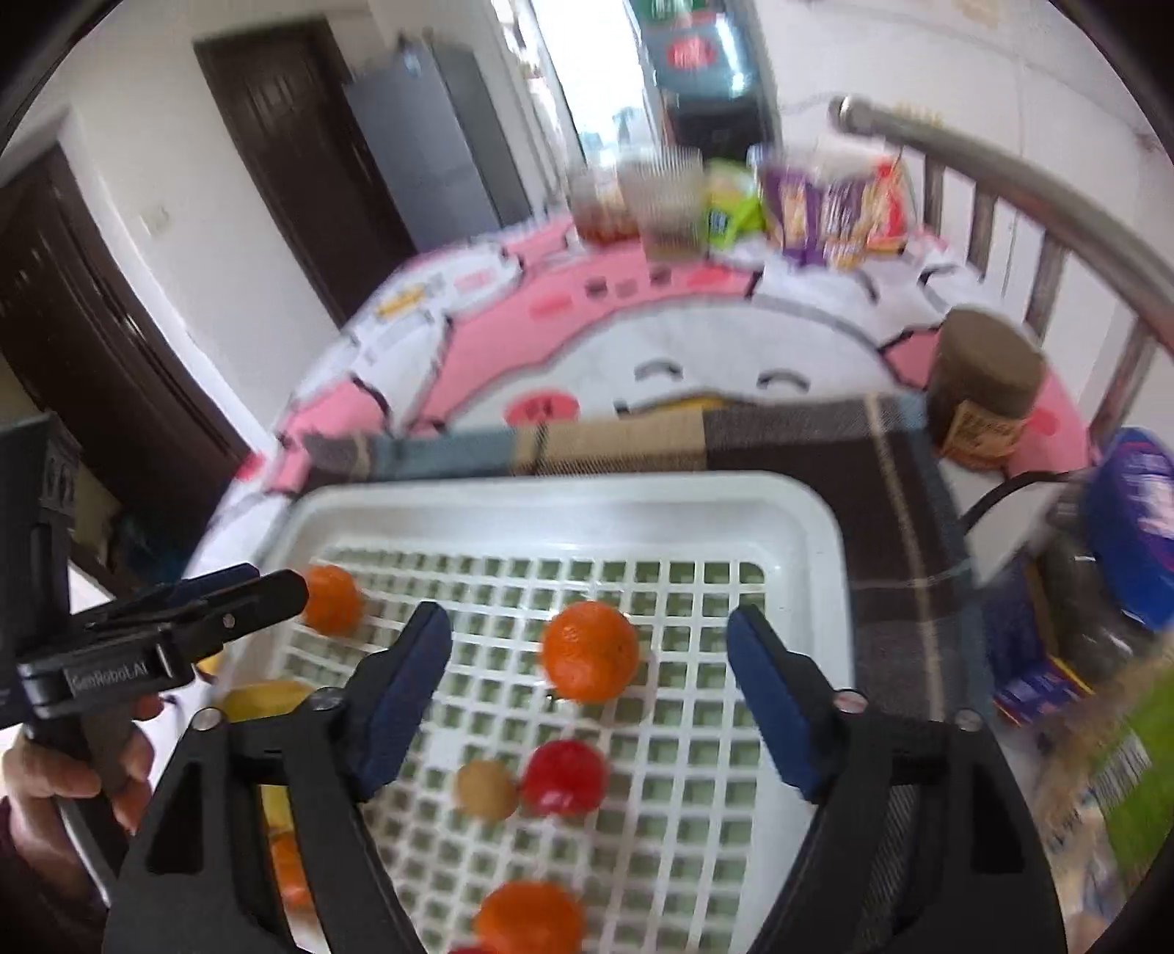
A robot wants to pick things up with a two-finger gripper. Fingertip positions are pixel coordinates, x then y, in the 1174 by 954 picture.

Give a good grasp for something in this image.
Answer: [[536, 715], [616, 851]]

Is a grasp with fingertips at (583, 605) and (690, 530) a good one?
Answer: No

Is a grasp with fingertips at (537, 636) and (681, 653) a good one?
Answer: Yes

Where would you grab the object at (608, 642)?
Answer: [[539, 710], [659, 625]]

